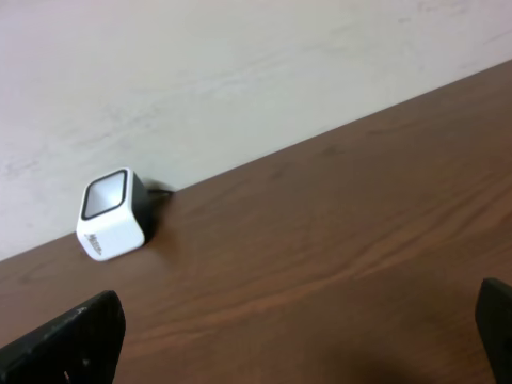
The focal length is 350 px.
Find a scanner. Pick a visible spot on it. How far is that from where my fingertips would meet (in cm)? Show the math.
Where the fingertips would meet: at (291, 317), depth ≈ 9.5 cm
Scanner: at (114, 213), depth ≈ 47.3 cm
Ahead = object depth - fingertip depth = 47.3 - 9.5 = 37.8 cm
Right of the fingertips ≈ -24.4 cm
Down from the fingertips ≈ -0.3 cm
Straight-line distance = √(ahead² + right² + down²) = √(37.8² + (-24.4)² + (-0.3)²) = 45.0 cm
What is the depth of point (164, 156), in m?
0.594
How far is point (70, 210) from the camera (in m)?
0.623
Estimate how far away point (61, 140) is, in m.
0.560
